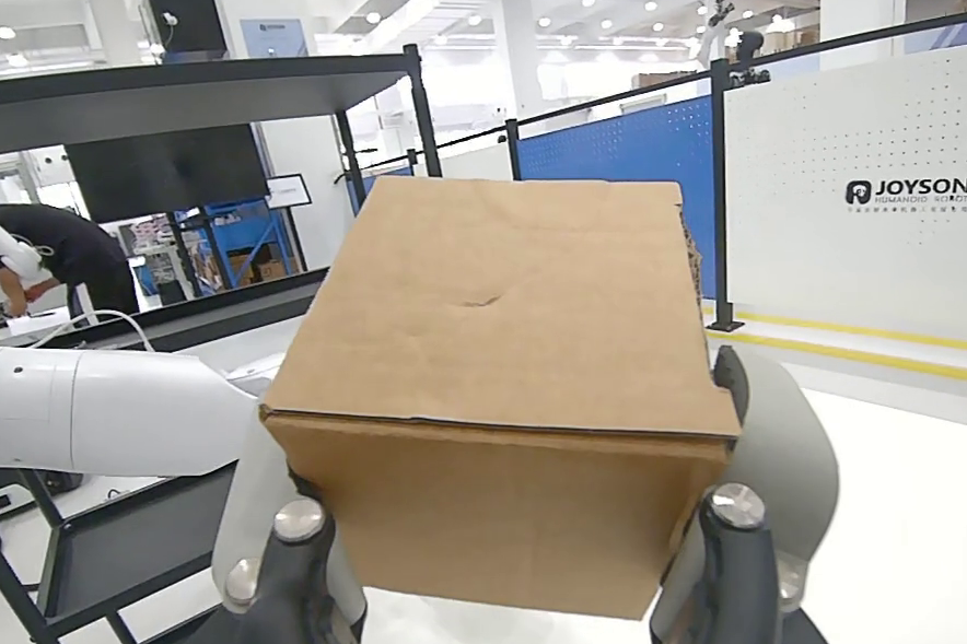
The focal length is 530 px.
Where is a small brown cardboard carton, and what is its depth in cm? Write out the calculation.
Pixel: (505, 414)
Edges: (270, 390), (732, 403)
Size in the image = √((732 - 270)² + (403 - 390)²) = 462 px
Physical size ≈ 8.0 cm
Depth = focal length × physical size / size in the image = 530 × 8.0 / 462 = 9.2 cm
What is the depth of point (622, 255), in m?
0.12
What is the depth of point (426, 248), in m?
0.12
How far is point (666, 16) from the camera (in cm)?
585.6
